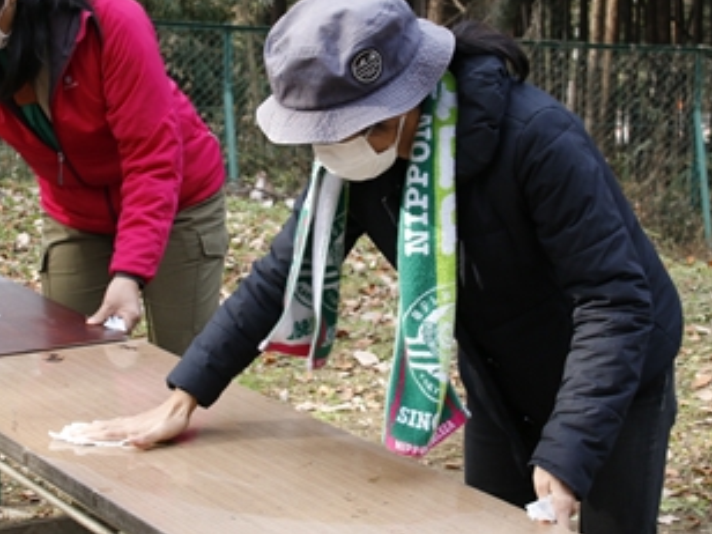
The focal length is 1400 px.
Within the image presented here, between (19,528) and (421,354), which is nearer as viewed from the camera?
(421,354)

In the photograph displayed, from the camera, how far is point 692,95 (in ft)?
36.3

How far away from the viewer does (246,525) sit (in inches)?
83.1

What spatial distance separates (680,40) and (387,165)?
15.1 metres

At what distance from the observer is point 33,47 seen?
128 inches

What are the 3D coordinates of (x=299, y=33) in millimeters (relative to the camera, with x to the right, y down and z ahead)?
(-89, -365, 2177)

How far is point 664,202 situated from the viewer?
11.2m

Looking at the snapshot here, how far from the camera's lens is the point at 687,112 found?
11099 millimetres

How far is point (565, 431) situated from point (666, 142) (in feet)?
30.6

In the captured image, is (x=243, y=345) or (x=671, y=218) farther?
(x=671, y=218)

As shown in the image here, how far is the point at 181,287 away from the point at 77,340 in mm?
595

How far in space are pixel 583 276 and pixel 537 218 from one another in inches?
4.9

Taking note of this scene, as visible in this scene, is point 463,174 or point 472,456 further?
point 472,456

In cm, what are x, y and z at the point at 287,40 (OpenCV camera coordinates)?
(-11, -36, 219)

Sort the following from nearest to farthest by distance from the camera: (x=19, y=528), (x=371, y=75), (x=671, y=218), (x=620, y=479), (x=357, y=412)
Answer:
(x=371, y=75)
(x=620, y=479)
(x=19, y=528)
(x=357, y=412)
(x=671, y=218)

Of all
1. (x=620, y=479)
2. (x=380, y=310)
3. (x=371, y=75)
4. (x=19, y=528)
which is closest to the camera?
(x=371, y=75)

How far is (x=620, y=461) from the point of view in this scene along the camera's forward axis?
264cm

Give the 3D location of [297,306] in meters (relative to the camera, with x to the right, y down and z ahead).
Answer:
(-0.11, 0.07, 2.55)

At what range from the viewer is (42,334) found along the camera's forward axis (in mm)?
3279

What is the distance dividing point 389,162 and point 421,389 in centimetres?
39

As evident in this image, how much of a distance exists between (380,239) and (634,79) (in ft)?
29.1

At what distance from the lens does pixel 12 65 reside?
3.23 meters

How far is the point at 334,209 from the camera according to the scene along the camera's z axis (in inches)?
98.2
